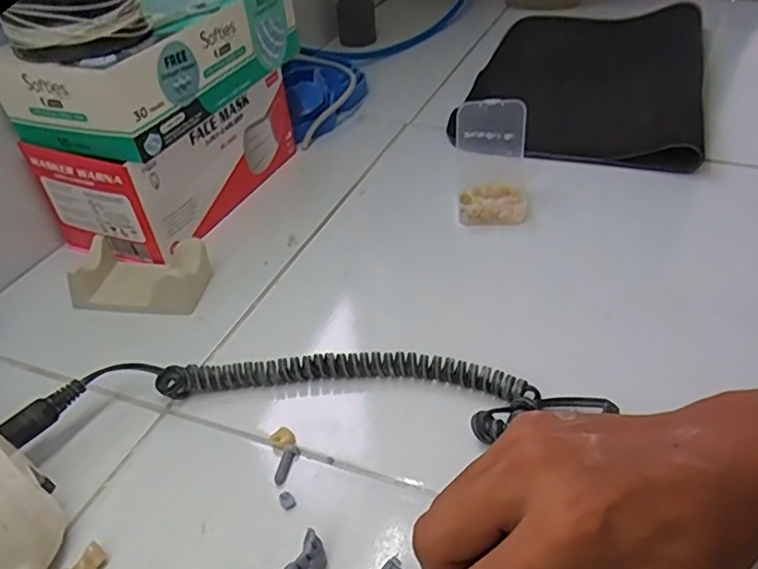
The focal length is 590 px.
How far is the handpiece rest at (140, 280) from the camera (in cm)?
42.9
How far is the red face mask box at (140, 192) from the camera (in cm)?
49.6
